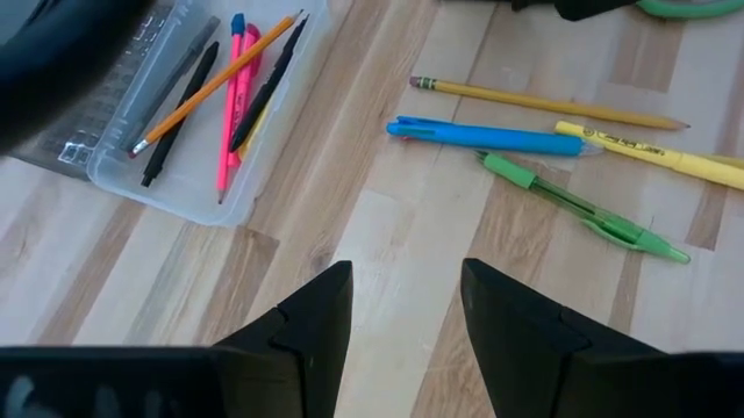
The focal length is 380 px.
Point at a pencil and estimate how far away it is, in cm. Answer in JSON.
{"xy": [546, 105], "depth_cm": 26.6}
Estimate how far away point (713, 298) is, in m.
0.22
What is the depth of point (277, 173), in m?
0.30
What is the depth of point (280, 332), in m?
0.07
